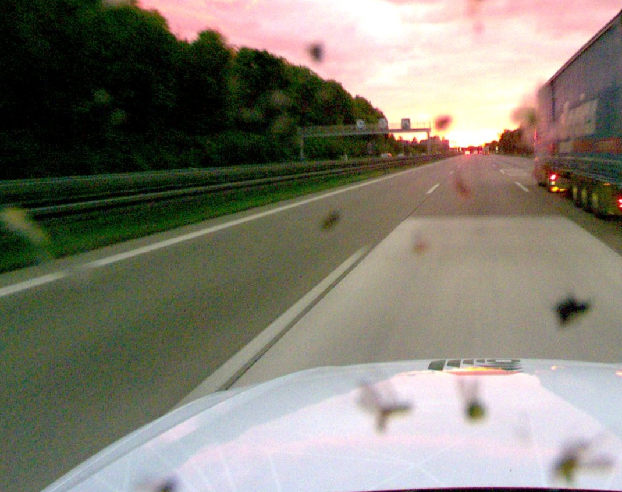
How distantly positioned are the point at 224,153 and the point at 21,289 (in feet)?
232

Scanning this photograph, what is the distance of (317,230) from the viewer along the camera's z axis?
451 inches

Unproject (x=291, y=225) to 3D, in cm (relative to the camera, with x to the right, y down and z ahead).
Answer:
(-31, -44, 1251)

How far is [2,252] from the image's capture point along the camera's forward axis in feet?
32.9

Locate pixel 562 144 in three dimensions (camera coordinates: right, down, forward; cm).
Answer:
(746, -285, 1549)

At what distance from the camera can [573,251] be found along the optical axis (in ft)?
24.9

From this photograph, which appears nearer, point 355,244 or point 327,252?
point 327,252

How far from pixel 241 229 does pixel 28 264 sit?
3.72 m

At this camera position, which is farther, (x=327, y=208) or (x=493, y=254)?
(x=327, y=208)

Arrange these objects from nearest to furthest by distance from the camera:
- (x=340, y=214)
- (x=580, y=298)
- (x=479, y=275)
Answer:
1. (x=580, y=298)
2. (x=479, y=275)
3. (x=340, y=214)

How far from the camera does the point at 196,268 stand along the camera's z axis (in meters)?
8.24

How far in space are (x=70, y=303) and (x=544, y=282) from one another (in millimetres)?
4910

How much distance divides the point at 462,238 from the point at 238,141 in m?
73.7

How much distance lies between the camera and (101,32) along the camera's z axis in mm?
65572

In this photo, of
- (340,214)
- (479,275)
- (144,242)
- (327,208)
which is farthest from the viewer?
(327,208)

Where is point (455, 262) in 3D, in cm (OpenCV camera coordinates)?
(194, 26, 749)

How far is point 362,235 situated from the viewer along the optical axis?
34.3ft

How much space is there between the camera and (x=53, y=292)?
743cm

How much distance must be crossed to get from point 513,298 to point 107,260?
6.20 meters

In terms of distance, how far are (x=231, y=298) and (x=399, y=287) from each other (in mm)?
1731

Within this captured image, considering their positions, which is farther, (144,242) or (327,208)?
(327,208)

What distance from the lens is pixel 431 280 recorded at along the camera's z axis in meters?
6.47

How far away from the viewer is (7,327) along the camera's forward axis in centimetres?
612
